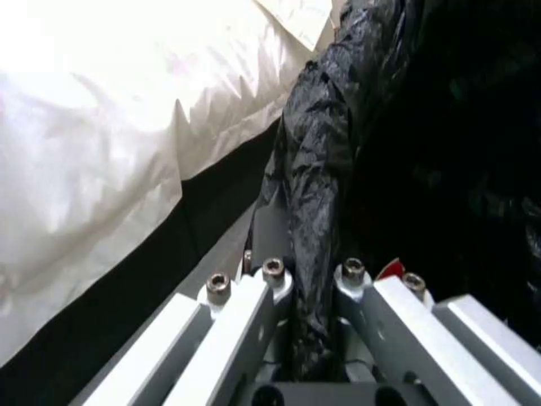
1. Does pixel column 111, row 36 fall at a range of less than 0.6 m from the camera?
A: Yes B: No
A: Yes
2. Tell me how far into the scene pixel column 17, row 361 sits, measured from the camera.
A: 0.541 m B: 0.293 m
B: 0.293 m
3. Give me the depth of pixel column 123, row 255.
A: 0.237 m B: 0.355 m
B: 0.355 m
4. How much is the distance from pixel column 111, row 36 to pixel column 70, row 23?
A: 0.043 m B: 0.021 m
A: 0.043 m
